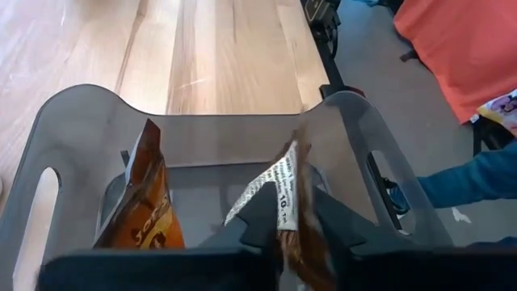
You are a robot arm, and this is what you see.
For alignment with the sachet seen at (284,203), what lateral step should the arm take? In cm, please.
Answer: left 0.2 cm
